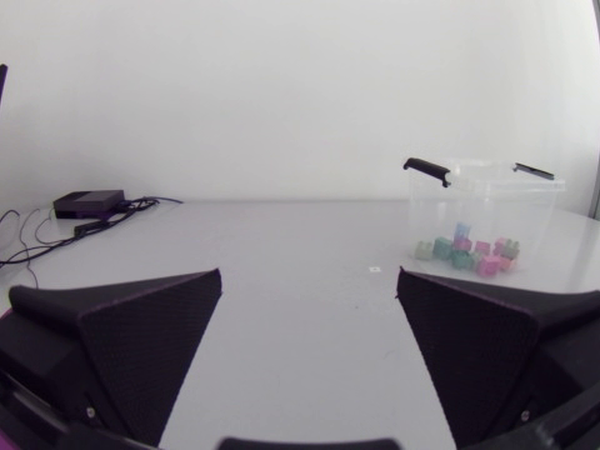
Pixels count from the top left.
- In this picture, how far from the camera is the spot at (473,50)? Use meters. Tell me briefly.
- The spot at (473,50) is at a depth of 0.630 m.
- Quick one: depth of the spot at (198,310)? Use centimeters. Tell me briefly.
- From where the picture was taken, the spot at (198,310) is about 8.9 cm away.
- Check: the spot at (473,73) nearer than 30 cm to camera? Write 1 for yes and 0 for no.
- 0
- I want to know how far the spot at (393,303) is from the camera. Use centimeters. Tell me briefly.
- The depth of the spot at (393,303) is 37.5 cm.
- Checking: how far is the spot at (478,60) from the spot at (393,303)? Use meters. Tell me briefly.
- The distance of the spot at (478,60) from the spot at (393,303) is about 0.793 m.
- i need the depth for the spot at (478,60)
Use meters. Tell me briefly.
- From where the picture was taken, the spot at (478,60) is about 0.643 m away.
